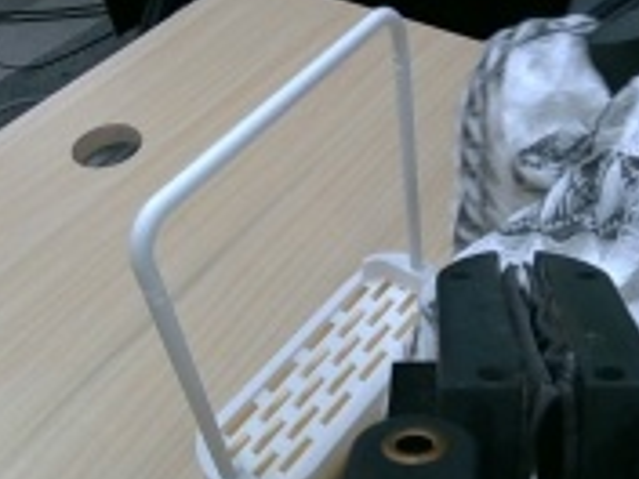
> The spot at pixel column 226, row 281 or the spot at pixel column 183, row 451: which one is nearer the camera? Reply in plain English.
The spot at pixel column 183, row 451, by the look of it.
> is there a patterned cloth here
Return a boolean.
true
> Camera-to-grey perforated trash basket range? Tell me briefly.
This photo doesn't show any grey perforated trash basket.
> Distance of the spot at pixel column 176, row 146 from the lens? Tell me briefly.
59.1 cm, roughly.
